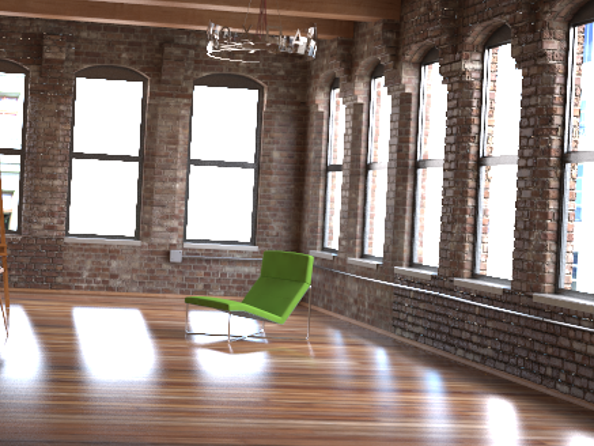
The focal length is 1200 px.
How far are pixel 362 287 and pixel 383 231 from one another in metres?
0.64

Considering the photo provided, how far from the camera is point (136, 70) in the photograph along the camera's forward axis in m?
14.7

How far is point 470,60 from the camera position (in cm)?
1058

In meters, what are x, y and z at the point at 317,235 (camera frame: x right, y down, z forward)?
(0.24, 0.16, 14.88)

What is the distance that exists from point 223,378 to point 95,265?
6.51m

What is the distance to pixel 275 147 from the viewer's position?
1525 centimetres

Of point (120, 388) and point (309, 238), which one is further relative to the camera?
point (309, 238)

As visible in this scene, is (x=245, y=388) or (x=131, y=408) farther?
(x=245, y=388)

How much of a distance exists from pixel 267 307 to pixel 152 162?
4260 millimetres

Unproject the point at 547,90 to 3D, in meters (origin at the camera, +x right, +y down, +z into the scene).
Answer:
(1.84, -0.99, 9.22)

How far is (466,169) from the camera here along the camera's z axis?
10.6m

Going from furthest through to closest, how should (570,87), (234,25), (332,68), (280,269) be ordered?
(332,68) > (280,269) > (570,87) > (234,25)

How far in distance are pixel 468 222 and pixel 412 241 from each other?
1465 millimetres

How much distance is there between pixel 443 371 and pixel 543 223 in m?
1.42

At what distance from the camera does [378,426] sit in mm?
7084

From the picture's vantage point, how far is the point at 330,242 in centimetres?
1462

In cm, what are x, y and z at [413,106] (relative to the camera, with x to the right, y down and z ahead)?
(113, -114, 1201)

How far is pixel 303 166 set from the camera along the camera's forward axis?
15327mm

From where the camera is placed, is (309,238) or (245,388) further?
(309,238)

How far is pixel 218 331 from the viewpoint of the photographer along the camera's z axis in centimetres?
1150

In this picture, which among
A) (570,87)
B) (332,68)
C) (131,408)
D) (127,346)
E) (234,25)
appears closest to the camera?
(131,408)

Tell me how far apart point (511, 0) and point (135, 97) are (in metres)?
6.74

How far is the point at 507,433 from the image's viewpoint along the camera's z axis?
23.6 ft
